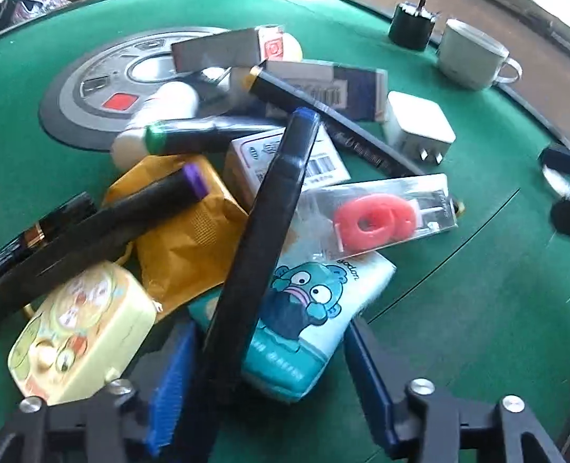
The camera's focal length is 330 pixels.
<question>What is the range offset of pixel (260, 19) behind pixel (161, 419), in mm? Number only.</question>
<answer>286</answer>
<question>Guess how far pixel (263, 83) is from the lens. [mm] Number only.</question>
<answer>160</answer>
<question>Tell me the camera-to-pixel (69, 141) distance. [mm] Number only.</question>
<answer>181</answer>
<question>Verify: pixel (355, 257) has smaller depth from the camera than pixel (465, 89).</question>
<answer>Yes.</answer>
